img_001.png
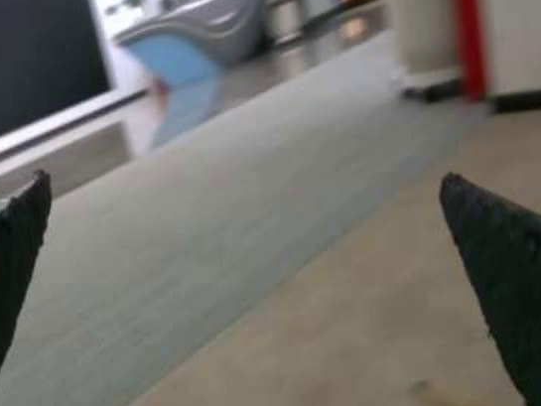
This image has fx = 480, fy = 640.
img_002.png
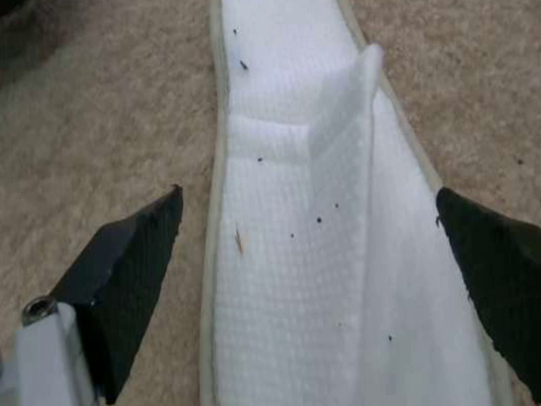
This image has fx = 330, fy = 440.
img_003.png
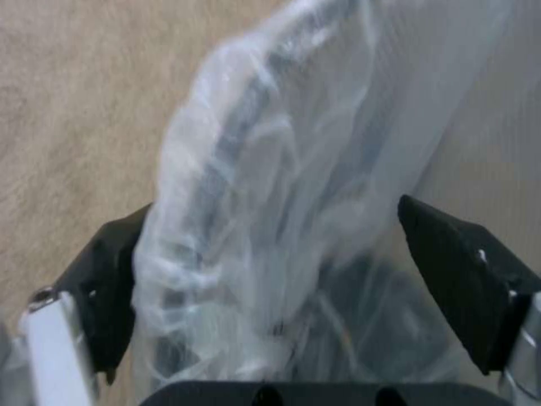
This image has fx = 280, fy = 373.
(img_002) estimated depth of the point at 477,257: 0.3 ft.
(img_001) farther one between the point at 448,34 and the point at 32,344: The point at 448,34.
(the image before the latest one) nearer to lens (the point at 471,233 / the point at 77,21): The point at 471,233.
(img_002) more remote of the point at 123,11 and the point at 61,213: The point at 123,11.
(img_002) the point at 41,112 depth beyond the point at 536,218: 0.2 ft.
